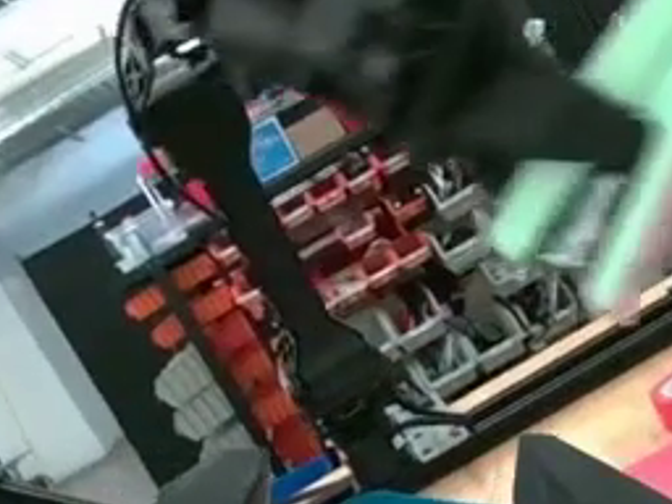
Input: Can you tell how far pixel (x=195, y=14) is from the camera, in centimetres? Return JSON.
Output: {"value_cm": 40.3}
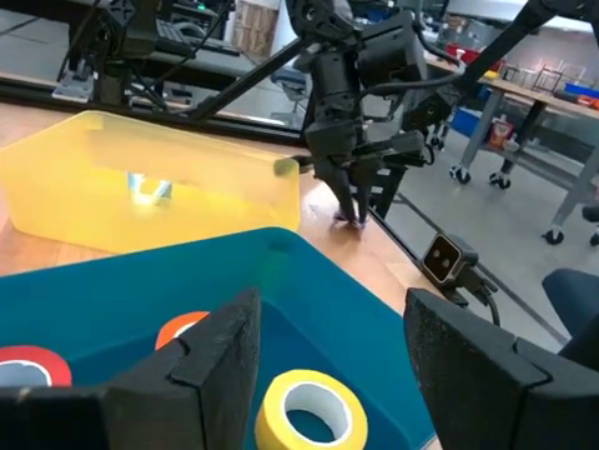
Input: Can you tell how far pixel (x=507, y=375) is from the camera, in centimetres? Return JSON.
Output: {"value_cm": 6.3}
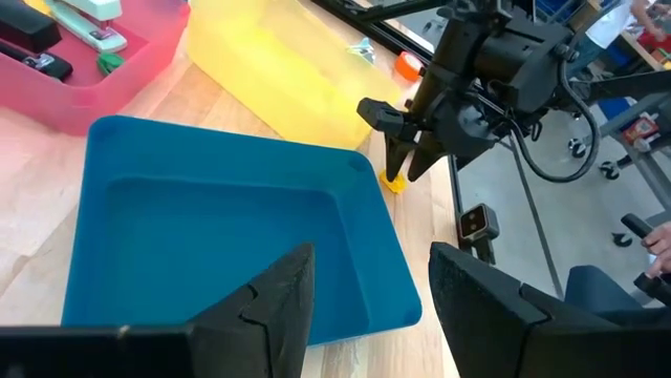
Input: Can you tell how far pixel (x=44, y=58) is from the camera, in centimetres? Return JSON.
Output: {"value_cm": 30.9}
